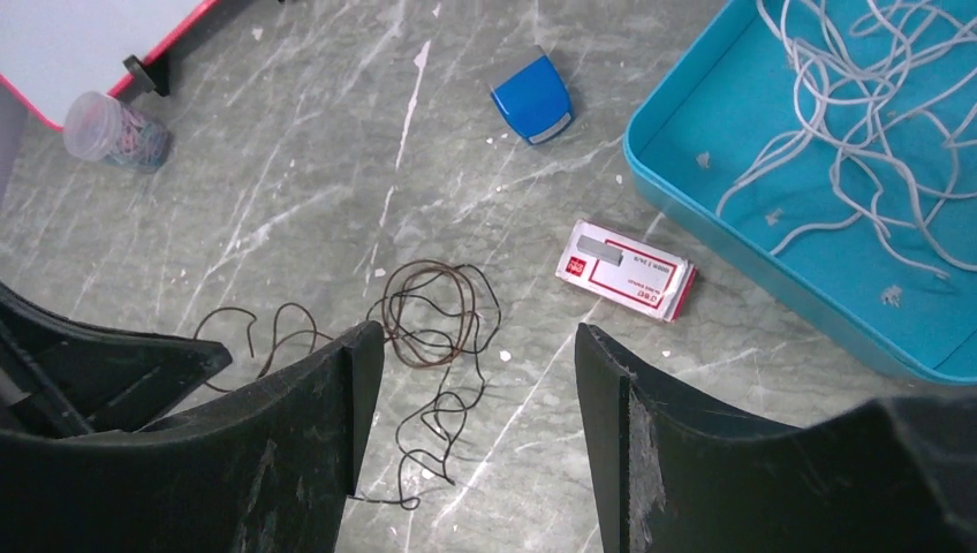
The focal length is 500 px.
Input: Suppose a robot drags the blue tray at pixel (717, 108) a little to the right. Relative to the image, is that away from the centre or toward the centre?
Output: Away from the centre
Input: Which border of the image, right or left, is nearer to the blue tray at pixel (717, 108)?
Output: Right
